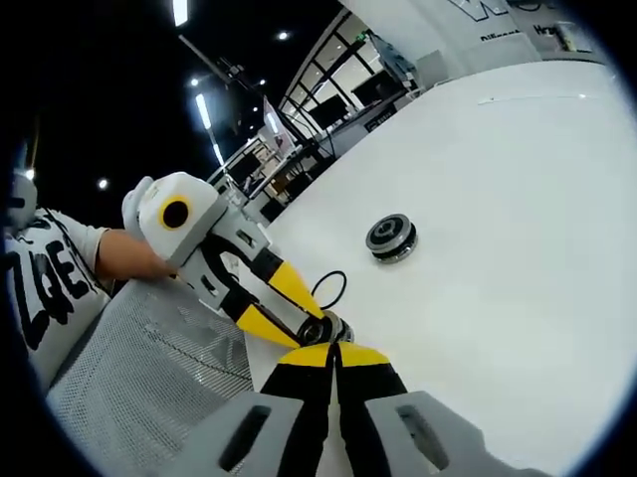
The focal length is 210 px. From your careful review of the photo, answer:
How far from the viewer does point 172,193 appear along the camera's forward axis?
0.402 feet

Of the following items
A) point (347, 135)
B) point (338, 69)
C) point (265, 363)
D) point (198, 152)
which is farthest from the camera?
point (198, 152)

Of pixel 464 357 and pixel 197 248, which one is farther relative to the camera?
pixel 197 248

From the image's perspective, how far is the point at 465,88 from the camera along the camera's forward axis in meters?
0.415

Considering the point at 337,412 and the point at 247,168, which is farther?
the point at 247,168

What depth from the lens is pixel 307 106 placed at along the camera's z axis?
12.879 ft

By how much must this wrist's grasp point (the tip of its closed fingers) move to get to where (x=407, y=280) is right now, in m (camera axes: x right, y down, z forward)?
(0.053, -0.036, 0.016)

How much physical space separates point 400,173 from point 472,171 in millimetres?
120

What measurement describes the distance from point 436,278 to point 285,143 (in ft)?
2.642

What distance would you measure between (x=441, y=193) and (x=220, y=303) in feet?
0.731

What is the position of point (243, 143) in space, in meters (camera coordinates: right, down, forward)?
(-2.087, -2.486, 4.489)

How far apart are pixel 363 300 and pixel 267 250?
8.4 centimetres

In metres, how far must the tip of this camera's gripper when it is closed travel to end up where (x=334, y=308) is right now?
0.047

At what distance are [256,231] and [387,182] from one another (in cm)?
20.3

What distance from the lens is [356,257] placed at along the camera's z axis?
20.5 centimetres

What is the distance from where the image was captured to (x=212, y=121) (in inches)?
107.72

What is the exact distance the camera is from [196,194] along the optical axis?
5.40 inches

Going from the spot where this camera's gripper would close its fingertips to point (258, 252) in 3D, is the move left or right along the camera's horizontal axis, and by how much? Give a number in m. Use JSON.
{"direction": "left", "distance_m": 0.059}

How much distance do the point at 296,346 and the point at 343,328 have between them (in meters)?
0.037

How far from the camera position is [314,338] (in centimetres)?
13.4

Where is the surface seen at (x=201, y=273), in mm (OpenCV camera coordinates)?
(-104, 25, 150)

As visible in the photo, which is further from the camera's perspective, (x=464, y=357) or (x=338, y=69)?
(x=338, y=69)

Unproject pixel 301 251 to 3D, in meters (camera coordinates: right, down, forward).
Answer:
(-0.040, 0.012, 0.312)

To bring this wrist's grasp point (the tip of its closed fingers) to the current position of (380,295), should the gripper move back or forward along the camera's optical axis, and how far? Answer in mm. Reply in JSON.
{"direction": "forward", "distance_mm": 24}

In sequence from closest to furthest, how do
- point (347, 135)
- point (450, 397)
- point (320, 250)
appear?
point (450, 397) → point (320, 250) → point (347, 135)

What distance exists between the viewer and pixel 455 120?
0.941 ft

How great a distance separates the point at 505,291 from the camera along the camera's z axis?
83 mm
